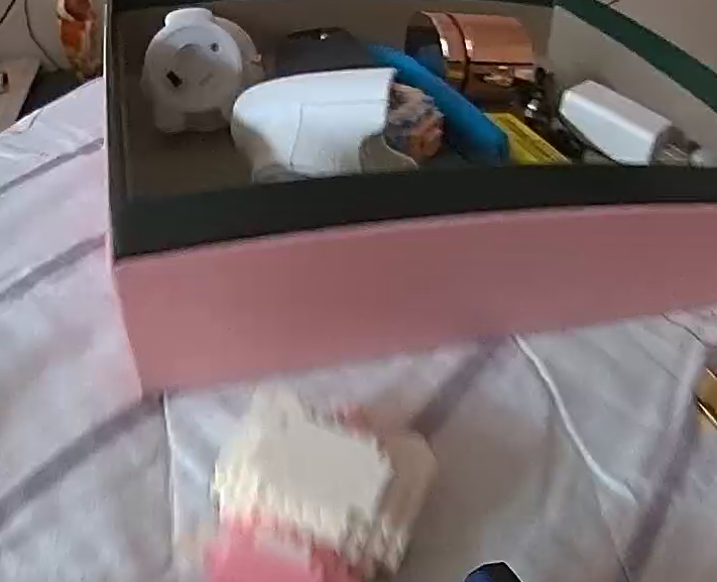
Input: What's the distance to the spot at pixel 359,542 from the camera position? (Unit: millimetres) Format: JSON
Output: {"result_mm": 111}
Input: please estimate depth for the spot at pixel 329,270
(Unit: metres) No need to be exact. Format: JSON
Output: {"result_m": 0.15}
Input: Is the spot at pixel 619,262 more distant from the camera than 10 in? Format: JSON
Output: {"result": false}
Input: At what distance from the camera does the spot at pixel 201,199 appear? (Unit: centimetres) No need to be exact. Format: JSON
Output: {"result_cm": 13}
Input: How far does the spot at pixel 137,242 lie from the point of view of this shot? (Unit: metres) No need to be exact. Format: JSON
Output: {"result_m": 0.13}
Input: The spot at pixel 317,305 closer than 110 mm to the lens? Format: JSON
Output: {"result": false}
